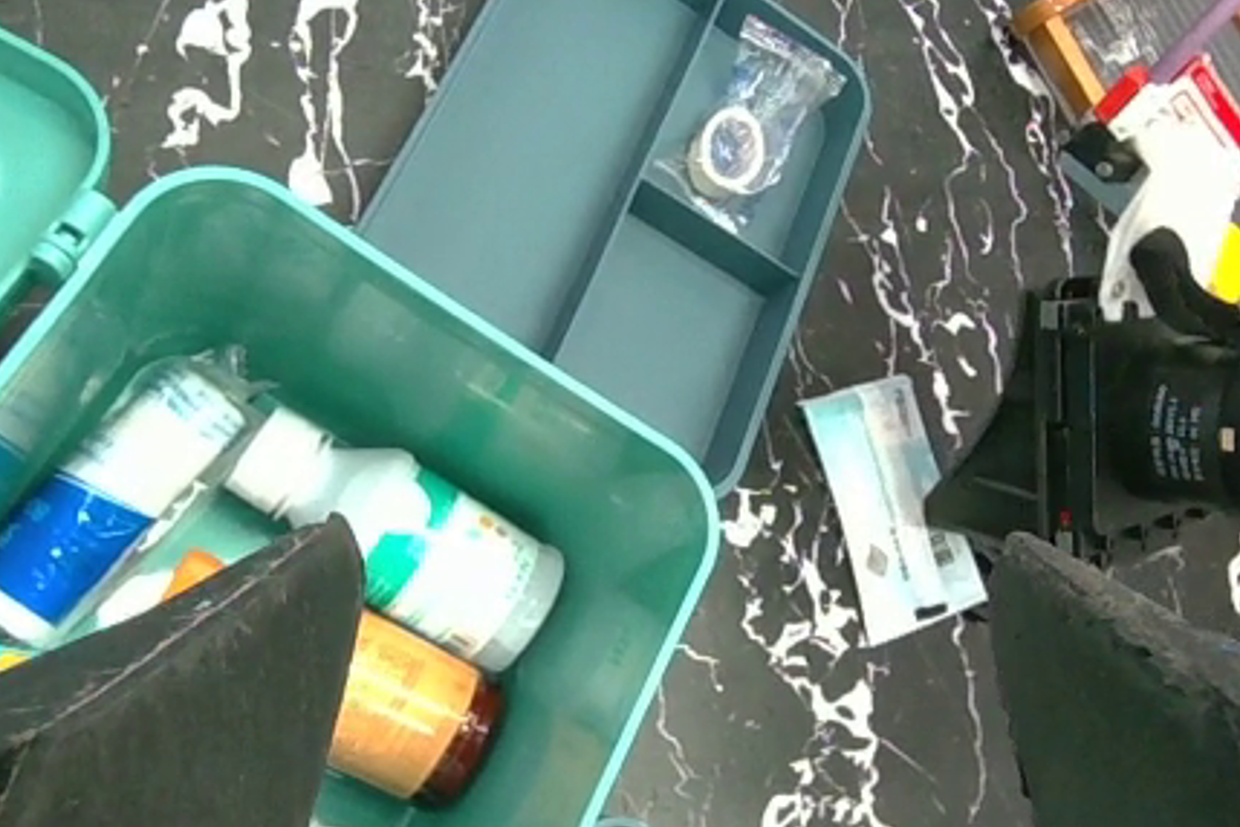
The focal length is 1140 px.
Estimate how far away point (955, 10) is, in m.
0.559
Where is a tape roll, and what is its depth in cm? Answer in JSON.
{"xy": [732, 146], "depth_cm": 46.4}
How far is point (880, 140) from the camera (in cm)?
51.5
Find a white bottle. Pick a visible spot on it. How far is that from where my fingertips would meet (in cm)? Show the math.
Where the fingertips would meet: at (667, 559), depth ≈ 14.9 cm
White bottle: at (455, 568), depth ≈ 33.3 cm
Ahead = object depth − fingertip depth = 33.3 − 14.9 = 18.4 cm
Right of the fingertips ≈ -6.5 cm
Down from the fingertips ≈ 2.6 cm
Total distance = √(ahead² + right² + down²) = √(18.4² + (-6.5)² + 2.6²) = 19.7 cm
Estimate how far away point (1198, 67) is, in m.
0.577
